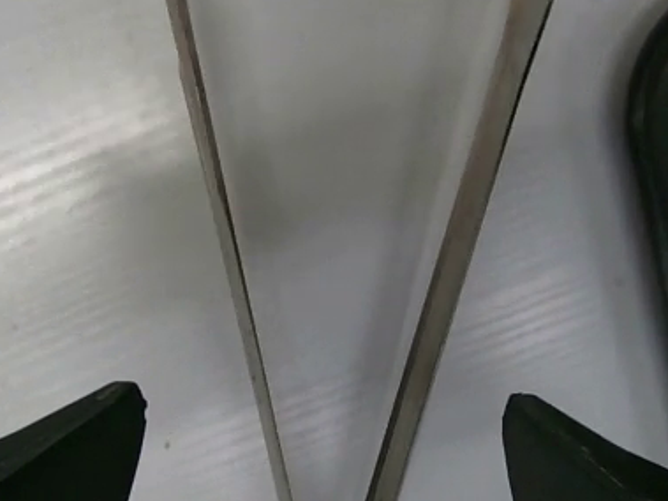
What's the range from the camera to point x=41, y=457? 10 cm
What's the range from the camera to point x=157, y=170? 21 cm
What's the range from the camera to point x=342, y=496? 23 cm
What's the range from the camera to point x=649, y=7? 22 cm
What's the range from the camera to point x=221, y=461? 23 cm
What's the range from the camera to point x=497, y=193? 22 cm
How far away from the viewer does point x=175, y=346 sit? 22 cm
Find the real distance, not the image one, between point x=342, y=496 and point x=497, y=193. 12 cm
